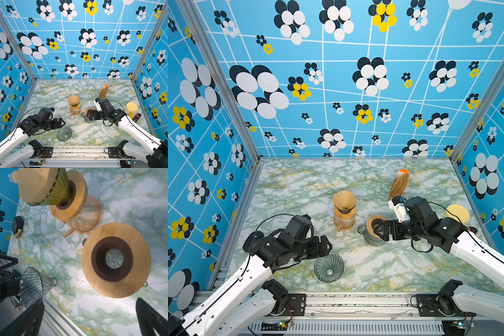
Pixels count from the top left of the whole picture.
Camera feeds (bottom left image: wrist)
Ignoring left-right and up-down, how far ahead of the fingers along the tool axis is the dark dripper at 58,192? 11.3 cm
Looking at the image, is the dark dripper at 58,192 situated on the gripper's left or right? Left
